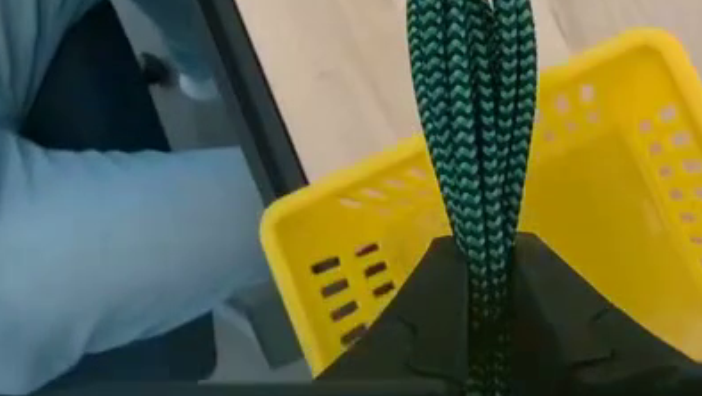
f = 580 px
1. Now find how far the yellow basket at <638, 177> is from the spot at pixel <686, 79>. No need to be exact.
Approximately 0.06 m.
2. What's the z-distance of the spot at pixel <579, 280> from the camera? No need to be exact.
Approximately 0.08 m.
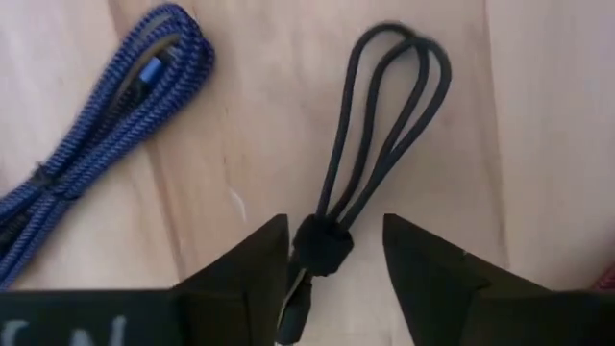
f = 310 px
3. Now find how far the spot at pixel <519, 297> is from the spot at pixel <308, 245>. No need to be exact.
Approximately 0.08 m.
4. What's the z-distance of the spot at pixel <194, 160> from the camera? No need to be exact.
Approximately 0.13 m.
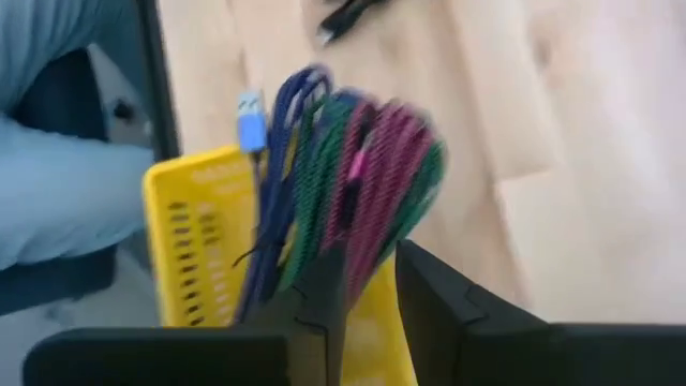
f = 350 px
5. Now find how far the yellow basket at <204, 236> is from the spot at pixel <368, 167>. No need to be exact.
Approximately 0.12 m.
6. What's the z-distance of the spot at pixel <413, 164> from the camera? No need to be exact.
Approximately 0.13 m.
